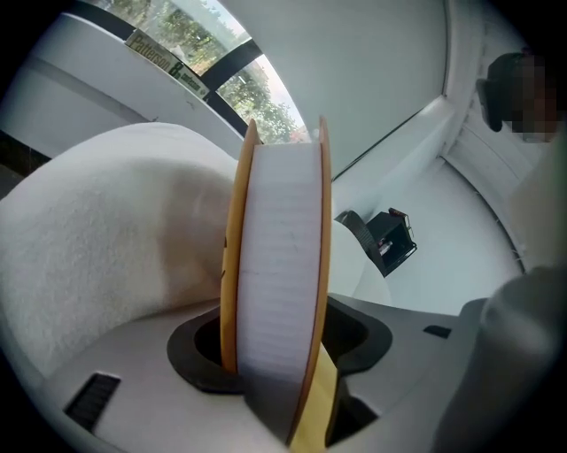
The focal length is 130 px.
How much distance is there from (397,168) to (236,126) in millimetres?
1128

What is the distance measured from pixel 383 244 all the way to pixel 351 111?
1.204 metres

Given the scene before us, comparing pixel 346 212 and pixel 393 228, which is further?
pixel 393 228

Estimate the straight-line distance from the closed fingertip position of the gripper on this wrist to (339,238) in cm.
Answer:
31.8

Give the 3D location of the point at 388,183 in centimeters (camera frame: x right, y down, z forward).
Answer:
(89.6, -37.2, 94.2)

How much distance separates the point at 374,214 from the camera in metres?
1.484

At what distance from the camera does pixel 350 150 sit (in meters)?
0.795

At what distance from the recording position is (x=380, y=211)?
1.520 metres

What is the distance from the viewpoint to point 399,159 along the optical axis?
76.8 centimetres

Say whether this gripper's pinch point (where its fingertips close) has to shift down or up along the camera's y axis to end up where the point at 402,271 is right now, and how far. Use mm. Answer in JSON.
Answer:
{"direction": "down", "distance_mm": 501}

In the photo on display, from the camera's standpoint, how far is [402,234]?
1.095 metres

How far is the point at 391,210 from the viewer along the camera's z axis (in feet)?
3.818

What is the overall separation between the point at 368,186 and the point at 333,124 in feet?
1.654

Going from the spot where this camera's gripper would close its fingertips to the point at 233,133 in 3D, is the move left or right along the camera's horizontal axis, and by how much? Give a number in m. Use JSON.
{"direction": "left", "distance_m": 0.227}

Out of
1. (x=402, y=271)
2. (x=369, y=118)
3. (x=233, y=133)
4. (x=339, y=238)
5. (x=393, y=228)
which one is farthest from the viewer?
(x=402, y=271)

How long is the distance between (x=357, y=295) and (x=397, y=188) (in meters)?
1.444

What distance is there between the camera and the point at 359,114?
22.85 inches

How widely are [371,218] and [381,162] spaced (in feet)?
2.876

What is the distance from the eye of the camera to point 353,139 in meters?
0.725

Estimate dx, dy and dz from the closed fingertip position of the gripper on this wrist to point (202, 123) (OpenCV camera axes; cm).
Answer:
(-33.2, -46.9, 29.6)

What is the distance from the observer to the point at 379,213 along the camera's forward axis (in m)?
1.327

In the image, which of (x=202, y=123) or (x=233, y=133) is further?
(x=233, y=133)

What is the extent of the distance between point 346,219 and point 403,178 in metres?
0.943

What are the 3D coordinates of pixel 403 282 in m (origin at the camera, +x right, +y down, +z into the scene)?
(1.487, 0.693, 1.256)

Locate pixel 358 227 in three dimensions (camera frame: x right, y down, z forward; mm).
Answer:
(570, 6, 942)

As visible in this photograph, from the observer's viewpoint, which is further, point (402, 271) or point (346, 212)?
point (402, 271)

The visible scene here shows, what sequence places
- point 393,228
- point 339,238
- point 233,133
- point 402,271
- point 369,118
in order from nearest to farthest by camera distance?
point 339,238 → point 233,133 → point 369,118 → point 393,228 → point 402,271
